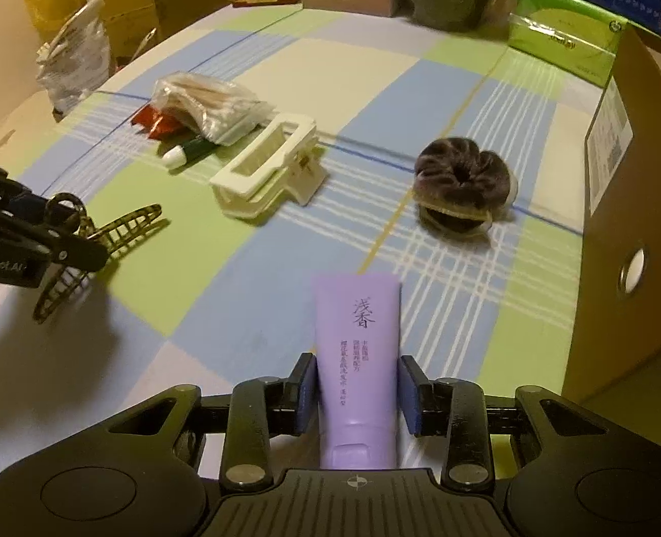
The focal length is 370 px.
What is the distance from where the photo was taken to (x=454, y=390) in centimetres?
8.8

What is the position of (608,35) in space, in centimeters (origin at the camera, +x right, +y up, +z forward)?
(28.8, 25.0, 26.3)

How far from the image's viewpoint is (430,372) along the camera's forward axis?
16.4 centimetres

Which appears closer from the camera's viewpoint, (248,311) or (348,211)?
(248,311)

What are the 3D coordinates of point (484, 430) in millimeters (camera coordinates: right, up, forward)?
(31, -33, 68)

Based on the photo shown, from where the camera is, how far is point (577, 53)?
0.306 meters

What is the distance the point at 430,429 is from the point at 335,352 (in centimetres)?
4.7

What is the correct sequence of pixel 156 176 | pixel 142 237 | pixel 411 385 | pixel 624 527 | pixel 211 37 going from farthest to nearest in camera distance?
pixel 211 37 > pixel 156 176 > pixel 142 237 > pixel 411 385 > pixel 624 527

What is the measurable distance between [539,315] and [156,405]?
0.588ft

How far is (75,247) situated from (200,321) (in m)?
0.080

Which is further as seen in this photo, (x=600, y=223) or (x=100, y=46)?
(x=100, y=46)

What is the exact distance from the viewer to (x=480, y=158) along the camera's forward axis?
199 millimetres

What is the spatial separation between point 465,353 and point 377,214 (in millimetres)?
97

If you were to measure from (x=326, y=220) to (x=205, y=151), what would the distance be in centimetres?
11.9

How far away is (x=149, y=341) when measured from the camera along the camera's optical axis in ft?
0.591

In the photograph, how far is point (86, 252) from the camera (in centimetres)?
17.8

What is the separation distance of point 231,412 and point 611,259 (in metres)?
0.170

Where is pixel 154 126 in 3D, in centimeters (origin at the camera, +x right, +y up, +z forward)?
(-14.2, 11.3, 26.6)

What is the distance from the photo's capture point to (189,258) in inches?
8.29

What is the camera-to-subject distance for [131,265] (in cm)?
21.0

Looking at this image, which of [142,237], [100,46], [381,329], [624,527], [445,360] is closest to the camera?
[624,527]

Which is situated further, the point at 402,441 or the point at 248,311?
the point at 248,311

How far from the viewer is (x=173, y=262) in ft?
0.689
